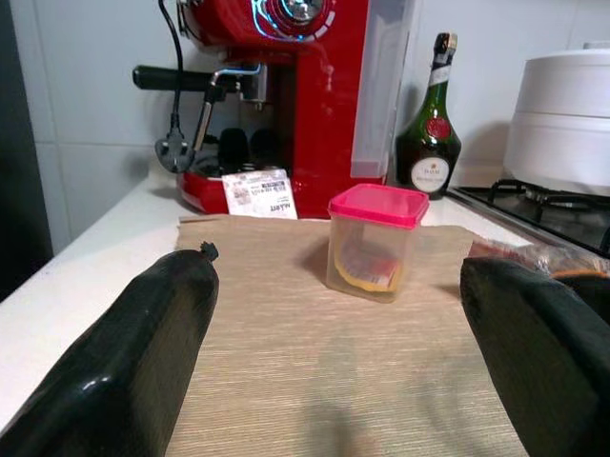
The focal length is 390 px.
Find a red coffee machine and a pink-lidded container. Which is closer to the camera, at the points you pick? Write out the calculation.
Red coffee machine: at (295, 94), depth ≈ 41.4 cm
Pink-lidded container: at (376, 241), depth ≈ 26.1 cm
Compare the depths: 26.1 < 41.4
Closer: pink-lidded container
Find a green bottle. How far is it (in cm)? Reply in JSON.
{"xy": [428, 129], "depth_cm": 56.3}
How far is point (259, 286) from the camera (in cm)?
27.7
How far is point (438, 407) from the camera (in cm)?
18.0
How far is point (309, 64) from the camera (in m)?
0.400
